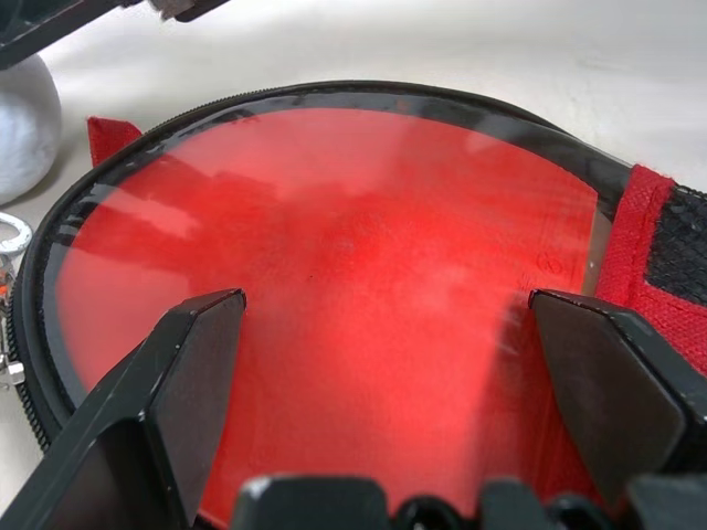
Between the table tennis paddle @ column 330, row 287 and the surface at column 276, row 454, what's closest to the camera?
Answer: the surface at column 276, row 454
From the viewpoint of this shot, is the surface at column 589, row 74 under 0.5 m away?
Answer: yes
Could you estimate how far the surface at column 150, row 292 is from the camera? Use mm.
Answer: roughly 114 mm
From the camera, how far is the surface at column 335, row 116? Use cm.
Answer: roughly 15.8 cm
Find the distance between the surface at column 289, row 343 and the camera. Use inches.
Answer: roughly 4.2 in
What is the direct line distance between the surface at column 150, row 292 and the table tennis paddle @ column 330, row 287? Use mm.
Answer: roughly 47 mm
